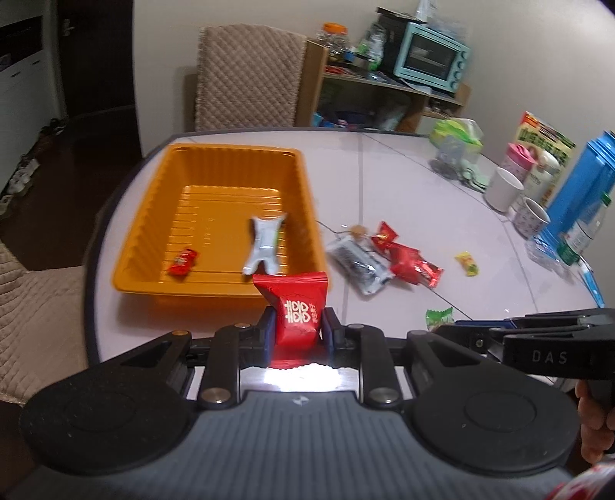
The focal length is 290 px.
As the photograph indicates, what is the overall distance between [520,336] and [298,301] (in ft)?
0.412

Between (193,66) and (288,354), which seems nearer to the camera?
(288,354)

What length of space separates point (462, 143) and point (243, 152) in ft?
1.755

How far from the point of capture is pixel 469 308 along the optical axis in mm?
371

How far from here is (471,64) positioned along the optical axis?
1121 mm

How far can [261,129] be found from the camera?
2.082 ft

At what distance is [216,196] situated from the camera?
44.0 centimetres

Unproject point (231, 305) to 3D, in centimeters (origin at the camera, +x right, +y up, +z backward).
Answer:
(-7.7, -7.0, -31.4)

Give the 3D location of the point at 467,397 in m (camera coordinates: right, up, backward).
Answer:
(0.040, -0.036, -0.052)

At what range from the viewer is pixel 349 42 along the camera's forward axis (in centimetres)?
112.5

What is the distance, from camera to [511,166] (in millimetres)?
593

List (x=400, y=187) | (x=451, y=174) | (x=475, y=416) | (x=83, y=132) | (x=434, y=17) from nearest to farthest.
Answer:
(x=475, y=416) → (x=400, y=187) → (x=451, y=174) → (x=434, y=17) → (x=83, y=132)

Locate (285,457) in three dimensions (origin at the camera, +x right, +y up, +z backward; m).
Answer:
(-0.003, -0.039, -0.042)

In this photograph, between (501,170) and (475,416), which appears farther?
(501,170)

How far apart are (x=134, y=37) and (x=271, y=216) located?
1211mm

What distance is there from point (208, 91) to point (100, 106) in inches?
82.46

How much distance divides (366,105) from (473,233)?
50.25 inches

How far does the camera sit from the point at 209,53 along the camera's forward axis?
90.3 cm

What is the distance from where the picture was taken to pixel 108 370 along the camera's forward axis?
6.1cm

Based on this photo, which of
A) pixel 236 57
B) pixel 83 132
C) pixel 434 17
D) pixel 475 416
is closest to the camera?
pixel 475 416

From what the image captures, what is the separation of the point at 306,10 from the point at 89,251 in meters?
1.342

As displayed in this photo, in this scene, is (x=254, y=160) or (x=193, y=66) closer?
(x=254, y=160)

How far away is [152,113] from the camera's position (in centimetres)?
120.5
